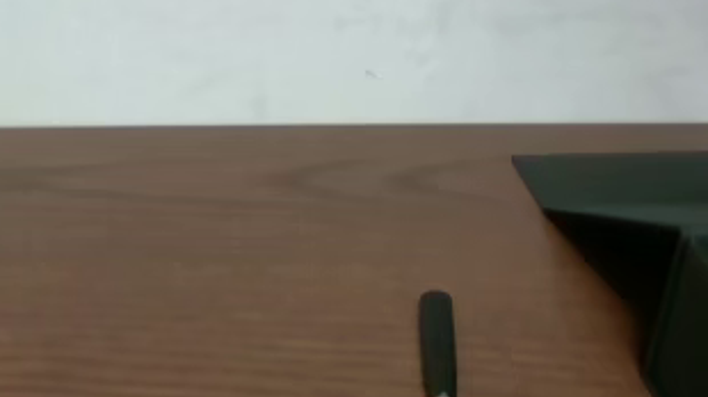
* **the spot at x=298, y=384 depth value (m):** 0.347
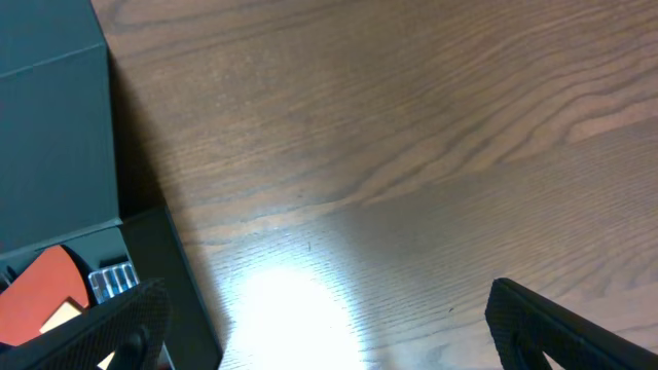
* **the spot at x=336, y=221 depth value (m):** 0.349
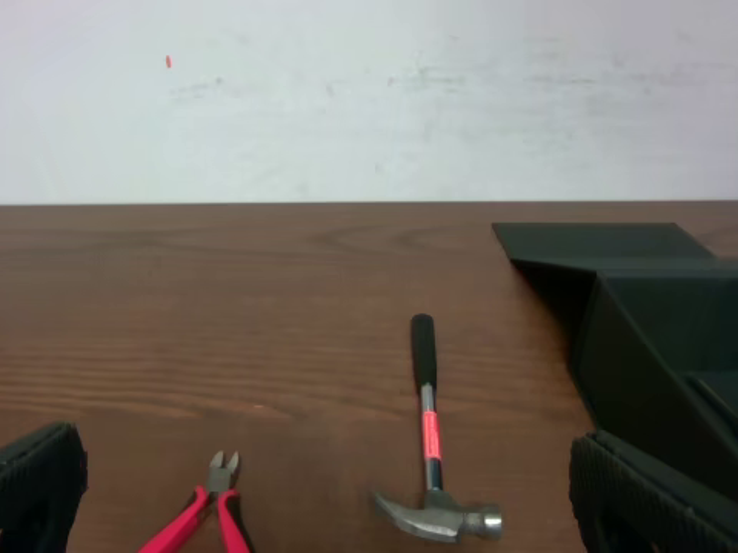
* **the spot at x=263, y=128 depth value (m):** 0.556
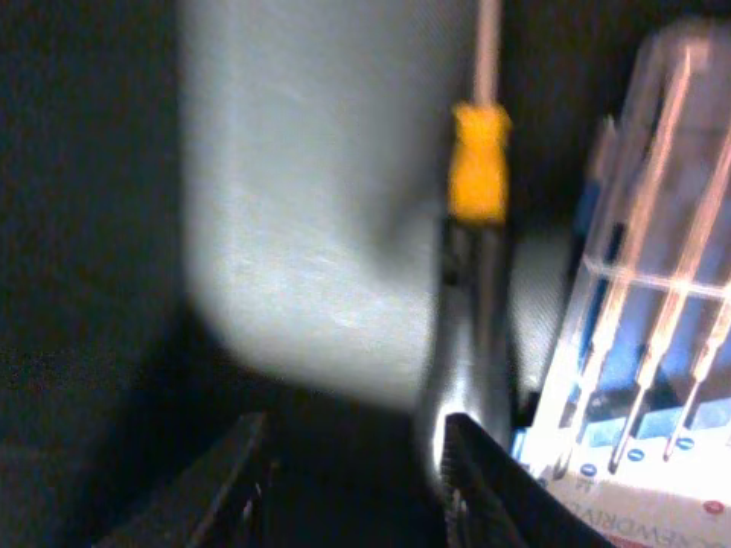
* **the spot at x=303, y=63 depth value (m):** 0.119
